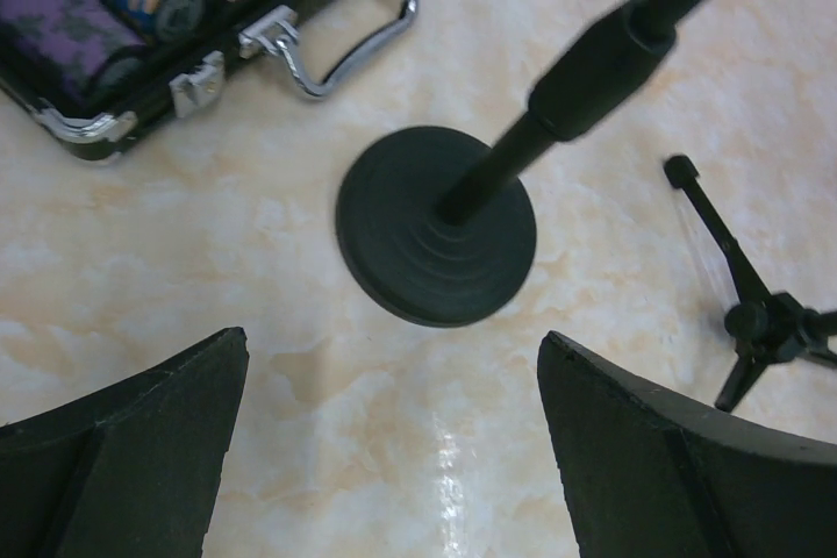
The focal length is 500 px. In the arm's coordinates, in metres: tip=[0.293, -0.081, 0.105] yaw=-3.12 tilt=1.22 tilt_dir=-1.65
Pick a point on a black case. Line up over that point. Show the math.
Black case: at (254, 31)
Where the gripper would land: (330, 384)
Offset right in the image ≈ -0.051 m
Offset up in the image ≈ 0.150 m
Image right, in the arm's axes = (cos(yaw), sin(yaw)) = (cos(-3.12), sin(-3.12)) = (-1.000, -0.022)
Image up, in the arm's axes = (-sin(yaw), cos(yaw)) = (0.022, -1.000)
Move = offset right * image right + offset up * image up = -0.051 * (-1.000, -0.022) + 0.150 * (0.022, -1.000) = (0.054, -0.149) m
New position = tip + move = (0.293, -0.081) + (0.054, -0.149) = (0.347, -0.230) m
Distance to move = sqrt(0.054^2 + (-0.149)^2) = 0.158 m
Lined up before the move (within 0.02 m)? 0.158 >= 0.02, so no
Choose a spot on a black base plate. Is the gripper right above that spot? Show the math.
Black base plate: at (442, 273)
Where the gripper would land: (330, 384)
Offset right in the image ≈ 0.049 m
Offset up in the image ≈ 0.053 m
Image right, in the arm's axes = (cos(yaw), sin(yaw)) = (cos(-3.12), sin(-3.12)) = (-1.000, -0.022)
Image up, in the arm's axes = (-sin(yaw), cos(yaw)) = (0.022, -1.000)
Move = offset right * image right + offset up * image up = 0.049 * (-1.000, -0.022) + 0.053 * (0.022, -1.000) = (-0.048, -0.054) m
New position = tip + move = (0.293, -0.081) + (-0.048, -0.054) = (0.245, -0.135) m
Distance to move = sqrt((-0.048)^2 + (-0.054)^2) = 0.072 m
Lined up (within 0.02 m)? 0.072 >= 0.02, so no
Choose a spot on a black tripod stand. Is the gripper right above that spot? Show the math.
Black tripod stand: at (780, 331)
Where the gripper would land: (330, 384)
Offset right in the image ≈ 0.239 m
Offset up in the image ≈ 0.032 m
Image right, in the arm's axes = (cos(yaw), sin(yaw)) = (cos(-3.12), sin(-3.12)) = (-1.000, -0.022)
Image up, in the arm's axes = (-sin(yaw), cos(yaw)) = (0.022, -1.000)
Move = offset right * image right + offset up * image up = 0.239 * (-1.000, -0.022) + 0.032 * (0.022, -1.000) = (-0.238, -0.037) m
New position = tip + move = (0.293, -0.081) + (-0.238, -0.037) = (0.055, -0.118) m
Distance to move = sqrt((-0.238)^2 + (-0.037)^2) = 0.241 m
Lined up (within 0.02 m)? 0.241 >= 0.02, so no
